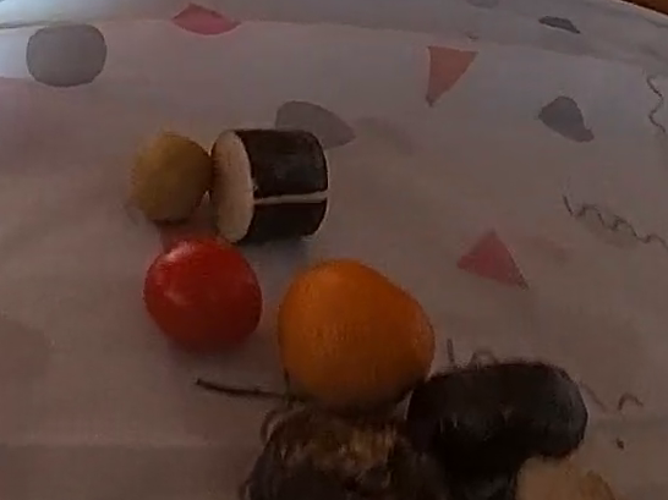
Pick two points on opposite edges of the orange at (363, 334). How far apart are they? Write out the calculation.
Physical size ≈ 3.9 cm
Opposite edges: (277, 334), (433, 334)
Size in pixels = 433 − 277 = 156 px
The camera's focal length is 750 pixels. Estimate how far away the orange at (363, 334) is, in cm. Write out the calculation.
Depth = focal length × physical size / size in pixels = 750 × 3.9 / 156 = 18.8 cm
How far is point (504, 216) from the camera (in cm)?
26.8
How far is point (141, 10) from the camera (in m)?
0.320
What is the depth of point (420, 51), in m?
0.300
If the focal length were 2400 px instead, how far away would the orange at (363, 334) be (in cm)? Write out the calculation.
Depth = focal length × physical size / size in pixels = 2400 × 3.9 / 156 = 60.0 cm
